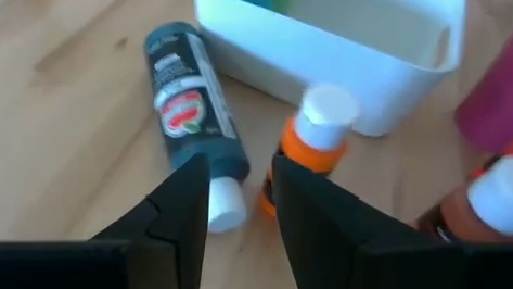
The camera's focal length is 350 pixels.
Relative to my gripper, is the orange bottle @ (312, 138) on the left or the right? Right
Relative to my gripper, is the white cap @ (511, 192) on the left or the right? Right
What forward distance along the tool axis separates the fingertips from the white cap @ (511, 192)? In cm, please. About 2.4 cm
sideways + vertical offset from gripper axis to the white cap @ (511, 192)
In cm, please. Right 11.2 cm, then down 2.5 cm
